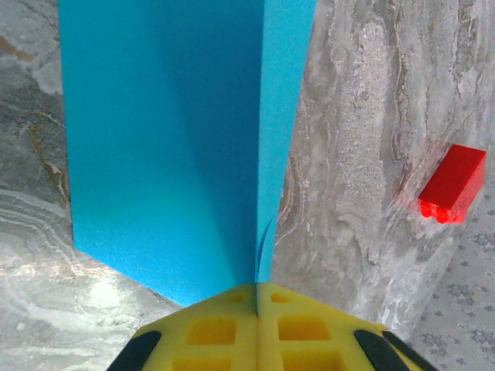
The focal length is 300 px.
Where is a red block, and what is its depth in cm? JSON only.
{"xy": [449, 193], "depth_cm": 30.4}
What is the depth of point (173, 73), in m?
0.085
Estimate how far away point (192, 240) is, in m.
0.103
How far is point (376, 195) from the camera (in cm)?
24.9
